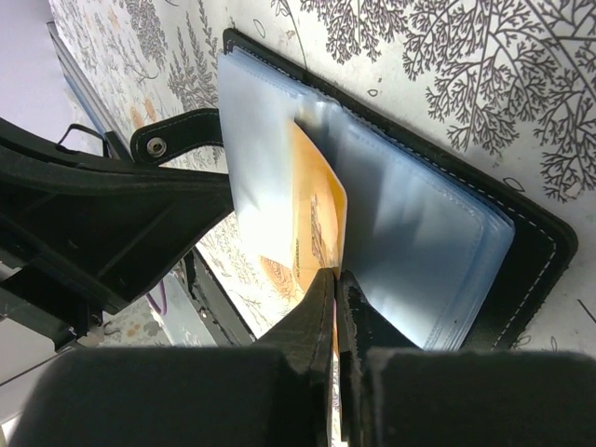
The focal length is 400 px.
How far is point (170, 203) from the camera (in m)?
0.188
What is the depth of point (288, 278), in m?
0.226
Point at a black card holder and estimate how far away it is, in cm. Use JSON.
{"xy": [543, 249], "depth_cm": 9.4}
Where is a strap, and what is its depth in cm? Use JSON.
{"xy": [186, 132], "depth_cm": 19.9}
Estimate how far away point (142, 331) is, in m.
2.065
